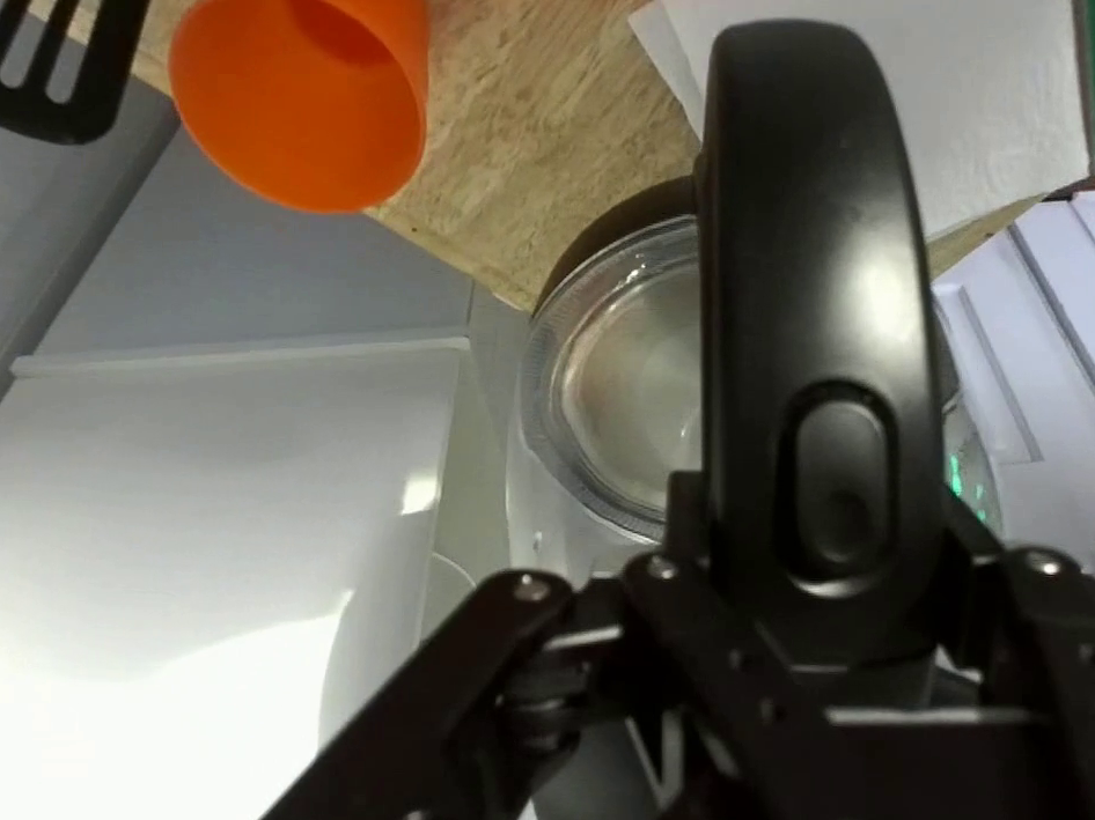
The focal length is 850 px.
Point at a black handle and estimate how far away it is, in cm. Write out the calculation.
Pixel: (815, 296)
Endpoints: (703, 345), (931, 340)
Size in pixels = √((931 - 703)² + (345 - 340)²) = 228 px
Actual size ≈ 3.7 cm
Depth = focal length × actual size / size in pixels = 850 × 3.7 / 228 = 13.8 cm
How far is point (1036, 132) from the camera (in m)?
0.362
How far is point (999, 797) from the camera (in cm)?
8.4
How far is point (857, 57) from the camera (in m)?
0.150
